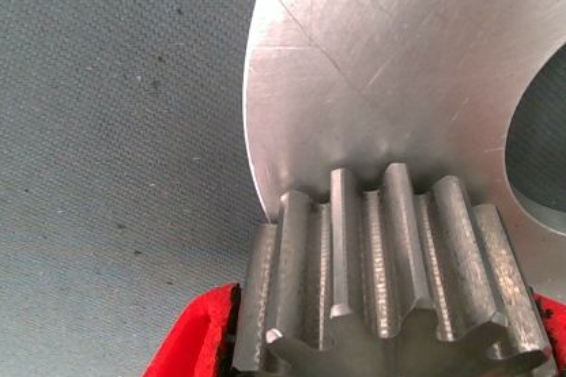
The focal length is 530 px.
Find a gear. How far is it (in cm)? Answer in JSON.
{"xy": [393, 345], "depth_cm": 6.9}
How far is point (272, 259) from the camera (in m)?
0.084
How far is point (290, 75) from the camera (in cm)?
8.2
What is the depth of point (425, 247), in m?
0.078
